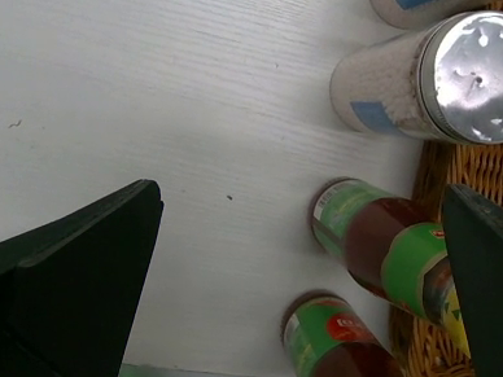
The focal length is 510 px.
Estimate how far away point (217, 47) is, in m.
0.329
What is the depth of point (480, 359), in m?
0.115
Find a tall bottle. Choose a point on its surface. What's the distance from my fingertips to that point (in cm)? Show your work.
Where the fingertips would meet: pixel (298, 194), depth ~ 14.9 cm
Tall bottle: pixel (383, 236), depth ~ 24.0 cm
Ahead = object depth - fingertip depth = 24.0 - 14.9 = 9.1 cm
Right of the fingertips ~ 3.6 cm
Down from the fingertips ~ 3.0 cm
Total distance = sqrt(ahead**2 + right**2 + down**2) = sqrt(9.1**2 + 3.6**2 + 3.0**2) = 10.2 cm
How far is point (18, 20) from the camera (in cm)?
30.0
